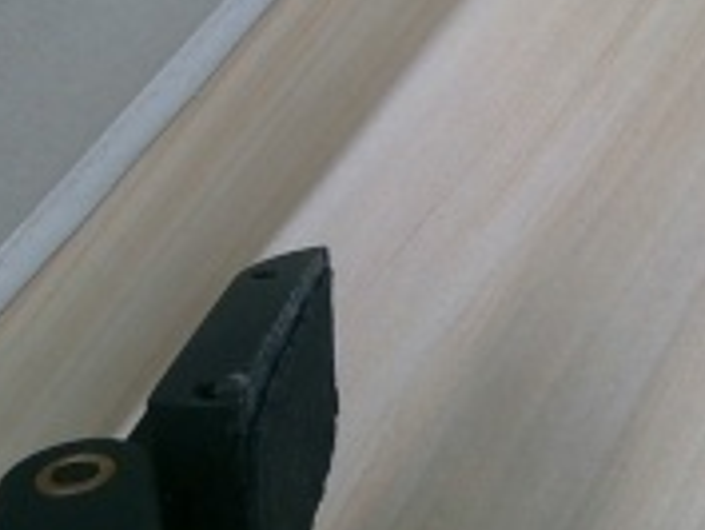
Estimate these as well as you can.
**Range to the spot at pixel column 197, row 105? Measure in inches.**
7.9 in

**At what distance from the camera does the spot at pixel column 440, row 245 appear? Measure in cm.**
18.5 cm

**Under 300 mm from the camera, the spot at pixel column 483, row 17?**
yes

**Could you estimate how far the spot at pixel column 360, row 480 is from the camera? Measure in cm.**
16.9 cm

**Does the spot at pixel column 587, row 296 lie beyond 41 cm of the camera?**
no

